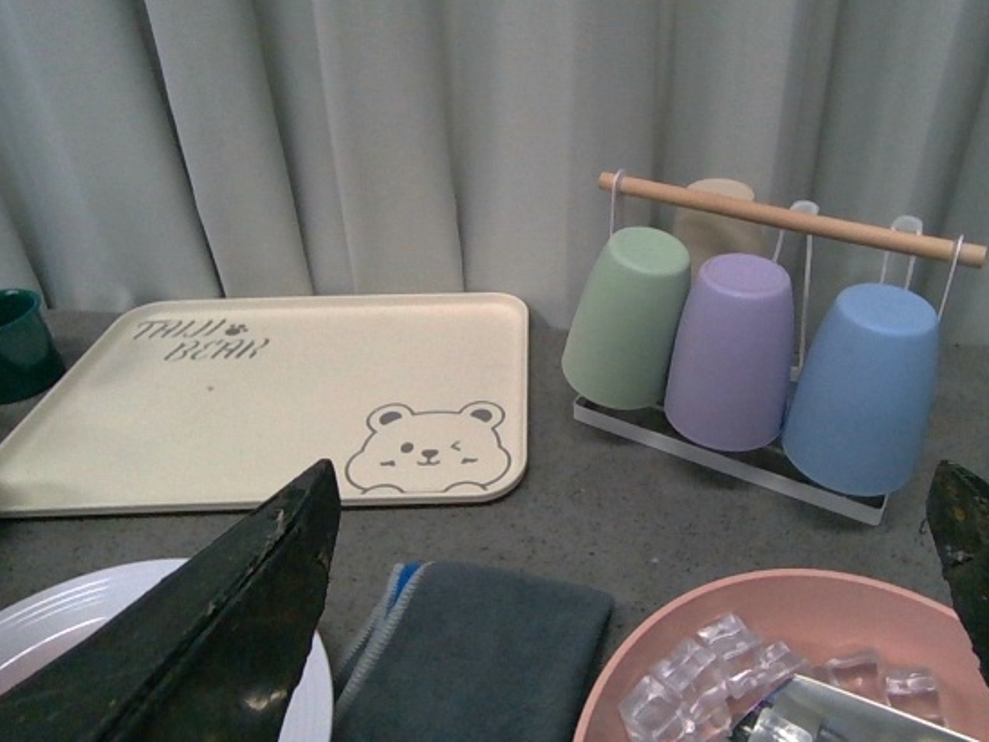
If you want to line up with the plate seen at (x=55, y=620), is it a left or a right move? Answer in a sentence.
With respect to the fingers, the plate seen at (x=55, y=620) is located on the left.

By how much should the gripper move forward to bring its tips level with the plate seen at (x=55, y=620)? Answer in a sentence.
The axial distance from the jaws to the plate seen at (x=55, y=620) is 16.9 cm.

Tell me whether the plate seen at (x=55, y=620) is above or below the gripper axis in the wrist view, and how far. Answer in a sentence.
For the arm to point straight at the plate seen at (x=55, y=620), its up/down shift in the gripper's own frame is 25.7 cm down.

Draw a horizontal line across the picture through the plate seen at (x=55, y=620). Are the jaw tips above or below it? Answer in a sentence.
The jaw tips appear above the plate seen at (x=55, y=620) in the picture.

